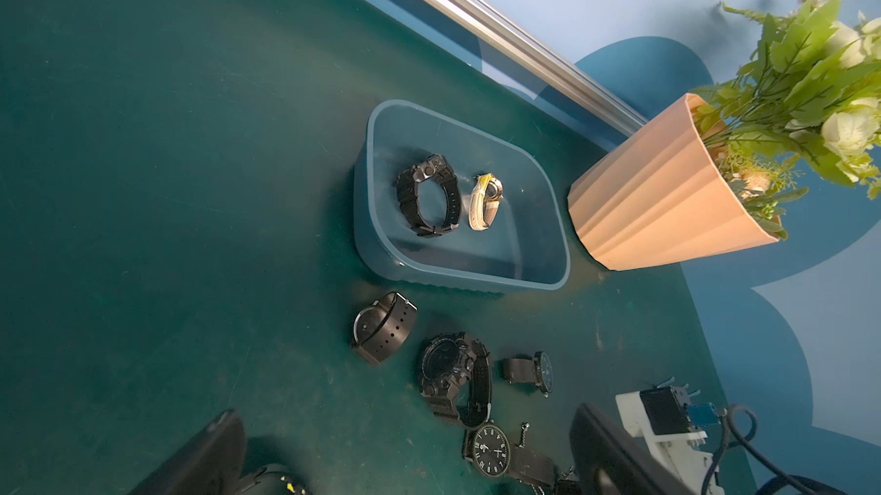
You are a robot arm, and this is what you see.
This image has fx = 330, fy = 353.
### Tell me if the gripper is on the right or left side of the black watch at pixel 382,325 as shown in the photo.
[A] left [B] right
B

### To back off from the blue-grey storage box at pixel 515,256, should the gripper slide right or left?
[A] left [B] right
A

### How should the gripper move laterally to back off from the peach flowerpot: to the right or to the left?
[A] left [B] right
A

### If someone dragged the black watch to the peach flowerpot, would that drag bring the object closer to the camera or farther from it?
[A] closer [B] farther
B

### Destination is the blue-grey storage box at pixel 515,256. Moving the black watch there: closer to the camera or farther from the camera?
[A] closer [B] farther
B

### Should the black watch go down or up in the frame in order to reach the peach flowerpot?
[A] down [B] up
B

